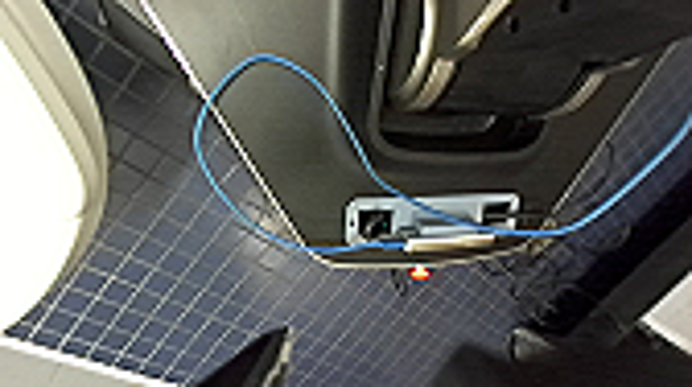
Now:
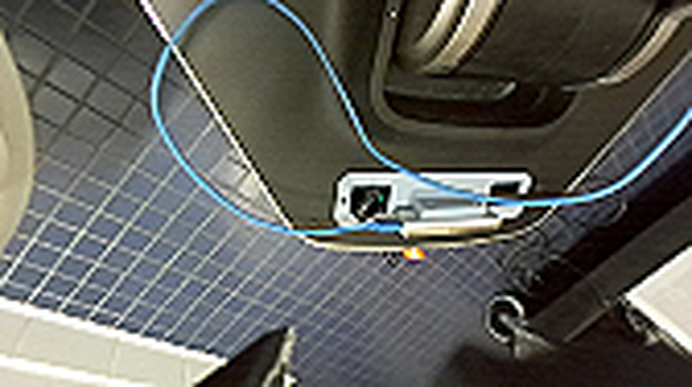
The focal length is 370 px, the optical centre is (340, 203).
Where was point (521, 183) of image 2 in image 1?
[510, 203]
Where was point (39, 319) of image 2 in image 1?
[67, 364]
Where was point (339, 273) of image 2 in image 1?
[353, 310]
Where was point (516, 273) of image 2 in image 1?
[532, 305]
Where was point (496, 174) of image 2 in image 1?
[487, 196]
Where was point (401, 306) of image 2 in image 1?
[417, 343]
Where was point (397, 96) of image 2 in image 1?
[395, 133]
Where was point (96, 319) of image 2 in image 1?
[121, 364]
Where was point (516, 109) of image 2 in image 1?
[496, 137]
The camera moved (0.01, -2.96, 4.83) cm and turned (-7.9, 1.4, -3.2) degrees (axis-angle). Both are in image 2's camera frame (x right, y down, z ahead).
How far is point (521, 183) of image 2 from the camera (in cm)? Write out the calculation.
Same point in image 1: (510, 203)
Lens distortion: small
With the camera's turn undone = (510, 203) rotated by (7.9, -1.4, 3.2) degrees = (502, 161)
Shift in y = 161 - 183 = -22 px
Pixels from centre = 161 - 203 = -42 px
Depth = (focal length * move down - pixels from centre * move ahead) / shift = (370 * (-2.96) - (-42) * 4.83) / (-22) = (-1095.2 - (-202.86)) / (-22) = -892.34 / (-22) = 40.6 cm
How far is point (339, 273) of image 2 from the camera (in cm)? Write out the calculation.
Same point in image 1: (353, 310)
Lens distortion: small
With the camera's turn undone = (353, 310) rotated by (7.9, -1.4, 3.2) degrees = (339, 257)
Shift in y = 257 - 273 = -16 px
Pixels from centre = 257 - 203 = 54 px
Depth = (focal length * move down - pixels from centre * move ahead) / shift = (370 * (-2.96) - 54 * 4.83) / (-16) = (-1095.2 - 260.82) / (-16) = -1356.02 / (-16) = 84.8 cm
